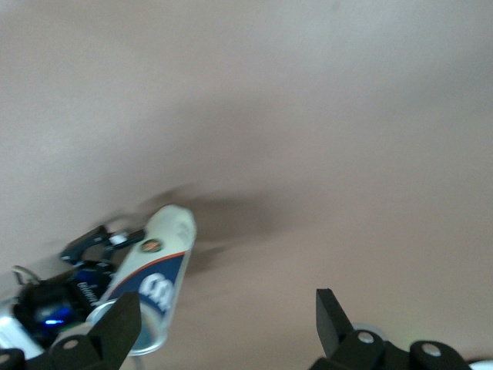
Q: Would you need to slide right to line up with the can seen at (150, 280)? True or false?
A: False
Q: What depth does the camera see the can seen at (150, 280) at? I need it in cm. Tell me briefly.
A: 31.3 cm from the camera.
